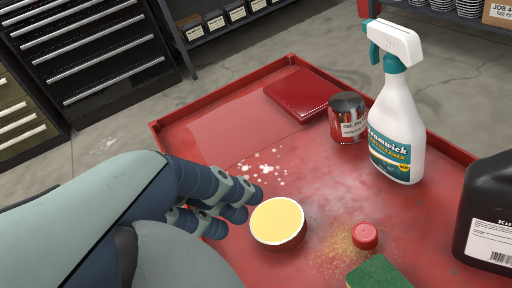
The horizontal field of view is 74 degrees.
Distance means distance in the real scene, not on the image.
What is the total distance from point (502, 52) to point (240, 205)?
2605 mm

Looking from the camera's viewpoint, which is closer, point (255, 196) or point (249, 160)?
point (255, 196)

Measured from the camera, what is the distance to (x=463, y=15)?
2.05 metres

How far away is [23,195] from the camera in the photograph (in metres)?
2.38

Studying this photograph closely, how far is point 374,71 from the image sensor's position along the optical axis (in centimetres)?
237.1

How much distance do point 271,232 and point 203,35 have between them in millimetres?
2633

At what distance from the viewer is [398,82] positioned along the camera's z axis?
489 millimetres

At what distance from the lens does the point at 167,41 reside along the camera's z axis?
336.3cm

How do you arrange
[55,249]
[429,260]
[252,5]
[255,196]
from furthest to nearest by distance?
[252,5], [429,260], [255,196], [55,249]

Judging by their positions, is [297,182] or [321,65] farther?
[321,65]

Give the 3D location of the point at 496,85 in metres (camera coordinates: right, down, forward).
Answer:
(1.382, -0.336, 1.943)

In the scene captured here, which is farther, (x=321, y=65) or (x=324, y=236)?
(x=321, y=65)

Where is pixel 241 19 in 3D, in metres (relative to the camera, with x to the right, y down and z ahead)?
(-0.128, -1.099, 2.983)

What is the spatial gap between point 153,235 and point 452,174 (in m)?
0.61

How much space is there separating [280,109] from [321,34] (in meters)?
2.40

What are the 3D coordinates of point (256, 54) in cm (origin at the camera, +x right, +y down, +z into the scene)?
(0.5, -81.1, 306.4)

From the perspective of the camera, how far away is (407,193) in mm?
571

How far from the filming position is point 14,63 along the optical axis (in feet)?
8.04

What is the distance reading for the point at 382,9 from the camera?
3.07 m

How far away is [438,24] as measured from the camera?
2.61 m

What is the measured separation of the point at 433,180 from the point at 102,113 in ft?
9.27

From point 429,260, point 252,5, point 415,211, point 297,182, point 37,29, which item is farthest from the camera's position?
point 252,5

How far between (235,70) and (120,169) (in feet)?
9.58
